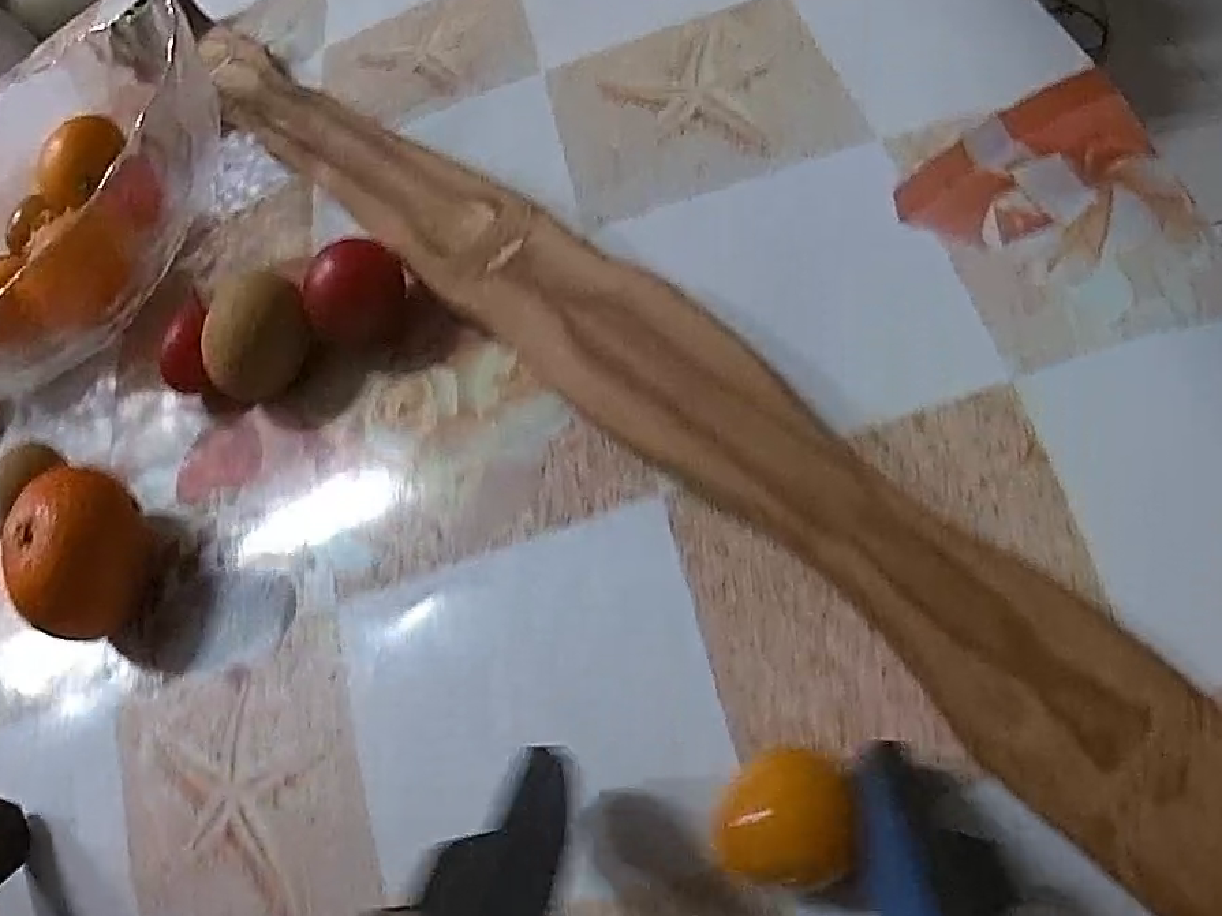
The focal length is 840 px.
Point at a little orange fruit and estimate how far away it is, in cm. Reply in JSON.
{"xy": [784, 836], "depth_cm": 10.6}
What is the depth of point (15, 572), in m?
0.13
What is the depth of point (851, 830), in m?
0.11
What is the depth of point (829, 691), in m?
0.13
